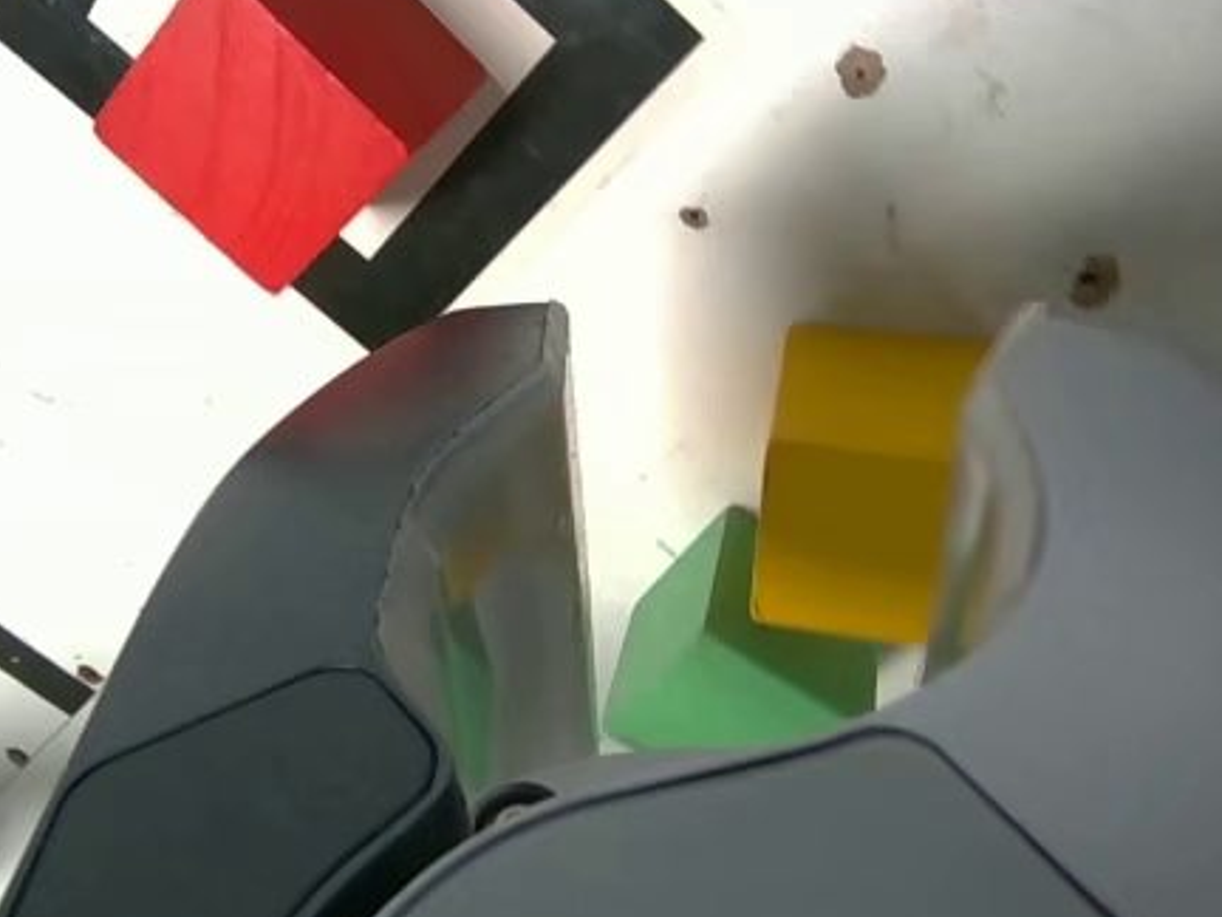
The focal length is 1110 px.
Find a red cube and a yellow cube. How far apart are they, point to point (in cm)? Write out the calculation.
Red cube: pixel (298, 75), depth ≈ 16.3 cm
Yellow cube: pixel (869, 400), depth ≈ 18.8 cm
Difference in the image plane ≈ 10.3 cm
Depth difference = 18.8 - 16.3 = 2.5 cm
Total distance = √(difference in the image plane² + depth difference²) = √(10.3² + 2.5²) = 10.6 cm
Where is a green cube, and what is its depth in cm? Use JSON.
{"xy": [708, 677], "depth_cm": 20.7}
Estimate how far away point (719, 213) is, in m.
0.202
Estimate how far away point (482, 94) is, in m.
0.200
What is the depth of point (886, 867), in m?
0.056
